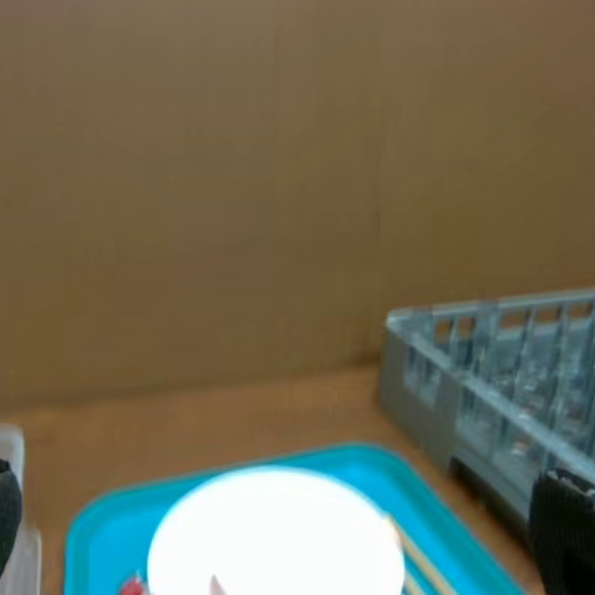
### If the teal tray seen at [103, 521] were picked up and set down at the plates seen at [275, 529], which way would it have moved across the image: left or right?
Right

### Would a 10 cm forward shift leave the gripper's fingertips short of the plates seen at [275, 529]?
Yes

### Should the gripper move down or up in the image to line up with the plates seen at [275, 529]?
Down

### Along the gripper's pointing axis, does a displacement of 11 cm bring the fingertips beyond the plane level with the teal tray seen at [103, 521]?
No

